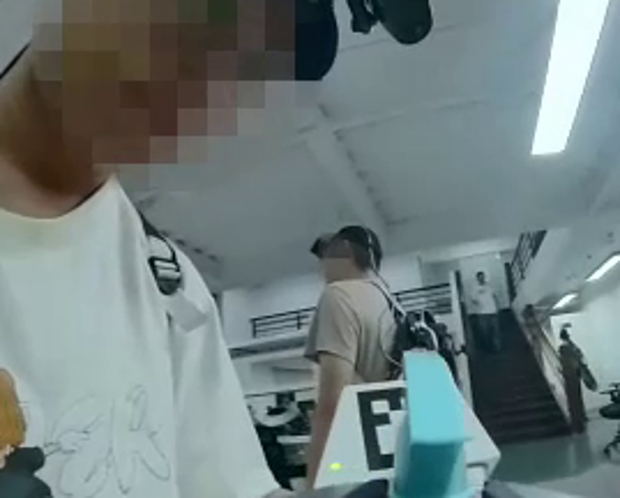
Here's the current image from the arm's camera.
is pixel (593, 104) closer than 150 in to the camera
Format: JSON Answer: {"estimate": true}
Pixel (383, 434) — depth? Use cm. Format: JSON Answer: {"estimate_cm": 15.8}
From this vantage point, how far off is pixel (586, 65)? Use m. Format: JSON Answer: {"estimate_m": 1.147}
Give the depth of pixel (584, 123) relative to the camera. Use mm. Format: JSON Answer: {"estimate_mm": 1967}
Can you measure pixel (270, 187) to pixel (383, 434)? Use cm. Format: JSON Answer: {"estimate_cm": 282.3}
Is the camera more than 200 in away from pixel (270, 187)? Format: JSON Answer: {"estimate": false}
